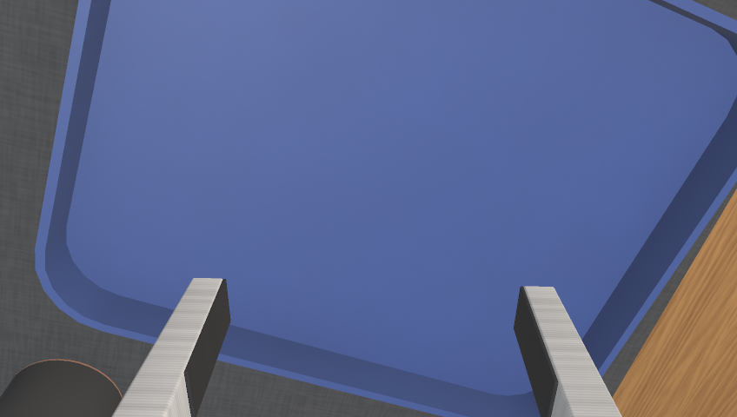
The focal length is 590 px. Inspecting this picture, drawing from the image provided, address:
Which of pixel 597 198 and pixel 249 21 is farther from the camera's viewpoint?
pixel 597 198

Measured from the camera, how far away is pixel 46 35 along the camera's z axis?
0.216m

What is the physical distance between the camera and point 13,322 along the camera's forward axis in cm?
26.8

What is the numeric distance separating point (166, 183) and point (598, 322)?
20.5 centimetres

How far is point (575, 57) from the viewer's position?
0.753 feet

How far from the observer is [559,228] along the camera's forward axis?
26.2 centimetres

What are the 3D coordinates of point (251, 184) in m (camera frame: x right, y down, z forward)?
(-0.048, -0.010, 0.244)

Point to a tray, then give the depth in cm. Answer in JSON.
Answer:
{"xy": [387, 178], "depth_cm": 24.6}

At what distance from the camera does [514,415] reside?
0.951ft

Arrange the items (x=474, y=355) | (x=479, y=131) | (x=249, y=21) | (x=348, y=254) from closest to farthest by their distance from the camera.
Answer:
(x=249, y=21)
(x=479, y=131)
(x=348, y=254)
(x=474, y=355)

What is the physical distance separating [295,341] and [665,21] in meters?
0.206

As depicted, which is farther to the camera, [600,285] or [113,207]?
[600,285]

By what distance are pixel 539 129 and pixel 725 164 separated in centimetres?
7.4

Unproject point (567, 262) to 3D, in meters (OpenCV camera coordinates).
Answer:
(0.091, 0.025, 0.270)

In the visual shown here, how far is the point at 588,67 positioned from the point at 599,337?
126 mm

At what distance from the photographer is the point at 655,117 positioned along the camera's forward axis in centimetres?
24.2

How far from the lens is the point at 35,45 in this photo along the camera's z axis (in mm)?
218

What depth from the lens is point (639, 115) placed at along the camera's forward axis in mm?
241
